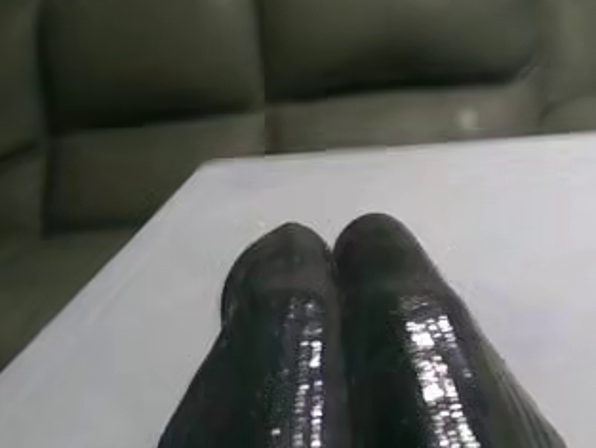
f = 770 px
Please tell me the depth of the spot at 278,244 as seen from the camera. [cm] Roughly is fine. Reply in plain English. The estimated depth of the spot at 278,244 from the camera is 9 centimeters.
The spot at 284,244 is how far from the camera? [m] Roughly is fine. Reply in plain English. From the viewpoint of this photo, the spot at 284,244 is 0.09 meters away.
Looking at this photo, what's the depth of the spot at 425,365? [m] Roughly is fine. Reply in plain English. Seen from the camera, the spot at 425,365 lies at a depth of 0.07 meters.
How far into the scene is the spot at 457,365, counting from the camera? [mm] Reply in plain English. The camera sees the spot at 457,365 at a depth of 67 millimeters.
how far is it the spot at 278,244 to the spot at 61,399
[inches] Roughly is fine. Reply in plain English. The straight-line distance between the spot at 278,244 and the spot at 61,399 is 13 inches.
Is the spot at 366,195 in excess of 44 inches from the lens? no
